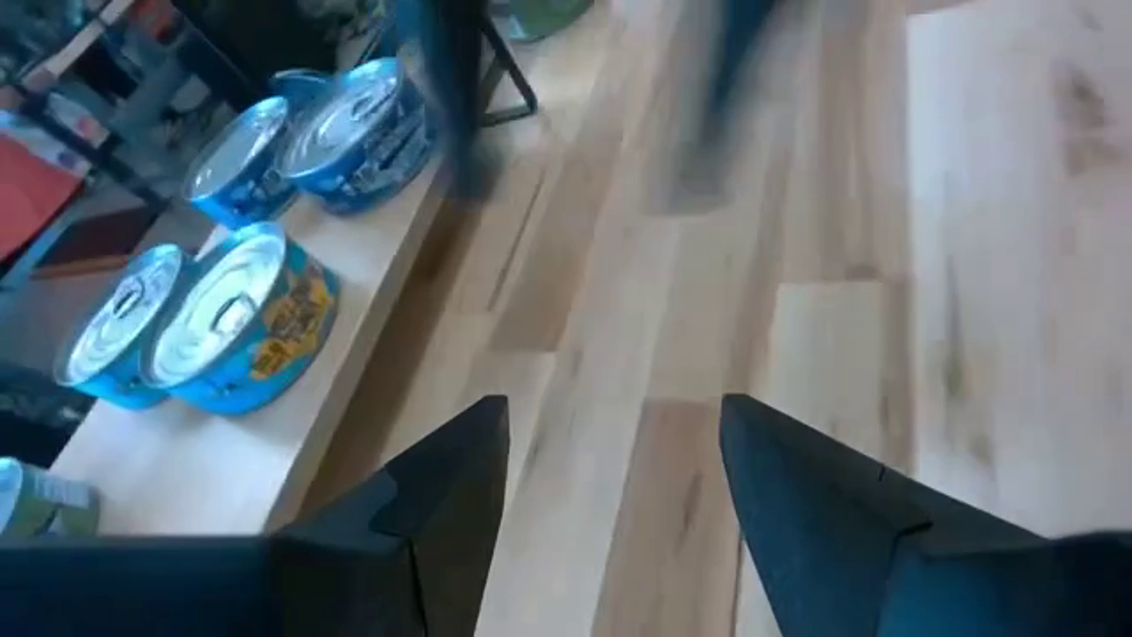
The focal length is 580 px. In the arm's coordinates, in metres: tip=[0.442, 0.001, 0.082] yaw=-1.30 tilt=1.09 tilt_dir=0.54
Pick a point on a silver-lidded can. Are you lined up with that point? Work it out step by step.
Silver-lidded can: at (48, 505)
Going straight down, the gripper lands at: (739, 553)
Gap right in the image ≈ -0.273 m
Gap up in the image ≈ 0.038 m
Image right, in the arm's axes = (cos(yaw), sin(yaw)) = (cos(-1.30), sin(-1.30)) = (0.267, -0.964)
Image up, in the arm's axes = (-sin(yaw), cos(yaw)) = (0.964, 0.267)
Move = gap right × image right + gap up × image up = -0.273 × (0.267, -0.964) + 0.038 × (0.964, 0.267) = (-0.036, 0.273) m
Target = tip + move = (0.442, 0.001) + (-0.036, 0.273) = (0.406, 0.274) m
Distance to move = √((-0.036)² + 0.273²) = 0.275 m
Lined up (within 0.02 m)? 0.275 ≥ 0.02, so no
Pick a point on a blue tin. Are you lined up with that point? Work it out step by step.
Blue tin: at (356, 153)
Going straight down, the gripper lands at: (739, 553)
Gap right in the image ≈ -0.129 m
Gap up in the image ≈ 0.181 m
Image right, in the arm's axes = (cos(yaw), sin(yaw)) = (cos(-1.30), sin(-1.30)) = (0.267, -0.964)
Image up, in the arm's axes = (-sin(yaw), cos(yaw)) = (0.964, 0.267)
Move = gap right × image right + gap up × image up = -0.129 × (0.267, -0.964) + 0.181 × (0.964, 0.267) = (0.140, 0.173) m
Target = tip + move = (0.442, 0.001) + (0.140, 0.173) = (0.582, 0.174) m
Distance to move = √(0.140² + 0.173²) = 0.223 m
Lined up (within 0.02 m)? 0.223 ≥ 0.02, so no
